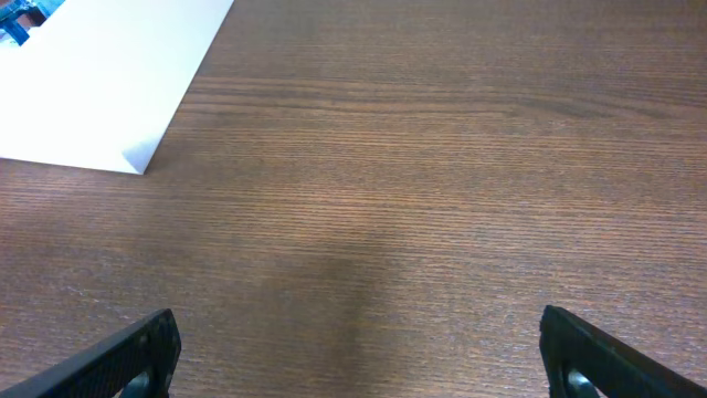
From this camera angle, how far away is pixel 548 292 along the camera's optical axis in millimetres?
178

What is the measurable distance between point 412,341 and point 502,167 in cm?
11.6

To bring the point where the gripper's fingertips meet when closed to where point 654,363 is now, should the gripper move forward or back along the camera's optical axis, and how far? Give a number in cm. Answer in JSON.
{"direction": "back", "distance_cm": 3.0}

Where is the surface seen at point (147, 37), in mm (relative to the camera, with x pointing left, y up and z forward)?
(121, 96, 213)

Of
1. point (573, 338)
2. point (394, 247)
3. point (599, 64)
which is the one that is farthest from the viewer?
point (599, 64)

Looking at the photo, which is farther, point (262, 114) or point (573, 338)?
point (262, 114)

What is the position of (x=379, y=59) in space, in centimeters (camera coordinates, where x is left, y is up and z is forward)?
(-2.2, 10.4, 26.9)

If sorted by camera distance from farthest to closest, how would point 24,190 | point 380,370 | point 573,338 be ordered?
point 24,190 → point 380,370 → point 573,338

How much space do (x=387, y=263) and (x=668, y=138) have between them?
0.195 meters

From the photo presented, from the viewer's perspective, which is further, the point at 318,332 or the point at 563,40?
the point at 563,40

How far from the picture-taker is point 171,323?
0.303 feet

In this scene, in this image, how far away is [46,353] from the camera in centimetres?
17.4

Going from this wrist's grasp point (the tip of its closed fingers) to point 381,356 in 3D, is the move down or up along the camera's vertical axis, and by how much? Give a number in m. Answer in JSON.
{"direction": "down", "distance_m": 0.039}

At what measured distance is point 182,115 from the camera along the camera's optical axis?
0.817ft

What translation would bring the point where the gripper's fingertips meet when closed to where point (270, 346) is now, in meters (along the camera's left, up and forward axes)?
(0.038, -0.036, 0.076)

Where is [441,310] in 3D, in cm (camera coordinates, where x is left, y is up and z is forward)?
(-4.5, -5.5, 17.6)

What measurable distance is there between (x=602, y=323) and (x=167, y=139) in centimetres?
27.1

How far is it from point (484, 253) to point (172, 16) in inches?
9.59

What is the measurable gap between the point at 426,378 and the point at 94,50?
22.6 cm

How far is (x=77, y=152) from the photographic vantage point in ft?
0.695

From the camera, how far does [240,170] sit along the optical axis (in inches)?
8.77

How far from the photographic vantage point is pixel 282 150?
0.752ft

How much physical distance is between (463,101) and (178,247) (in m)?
0.202

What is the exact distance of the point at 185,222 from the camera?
20.7 cm

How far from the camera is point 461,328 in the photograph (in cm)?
17.1

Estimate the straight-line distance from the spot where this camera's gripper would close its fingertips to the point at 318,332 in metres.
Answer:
0.085

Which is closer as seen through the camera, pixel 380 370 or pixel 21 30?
pixel 380 370
